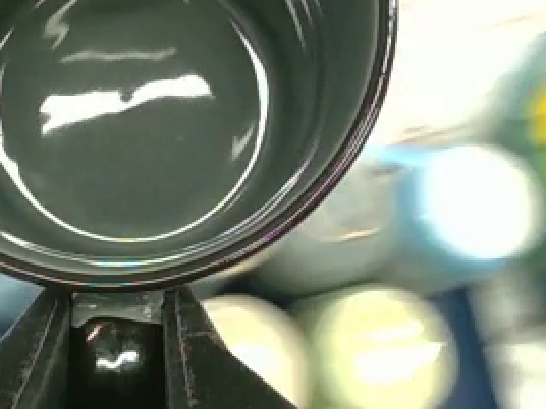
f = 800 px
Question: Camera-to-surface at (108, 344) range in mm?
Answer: About 110 mm

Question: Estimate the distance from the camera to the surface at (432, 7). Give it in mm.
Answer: About 679 mm

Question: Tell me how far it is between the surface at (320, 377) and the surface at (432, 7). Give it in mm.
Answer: About 366 mm

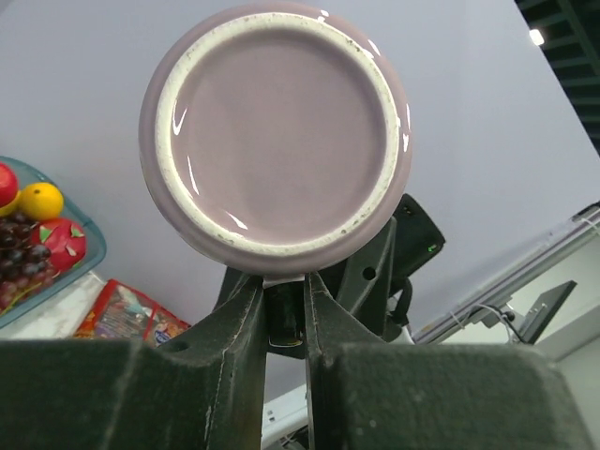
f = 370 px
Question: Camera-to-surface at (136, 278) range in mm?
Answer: About 813 mm

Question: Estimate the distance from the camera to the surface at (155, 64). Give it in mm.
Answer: About 681 mm

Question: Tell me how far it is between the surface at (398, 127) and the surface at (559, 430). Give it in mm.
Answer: About 92 mm

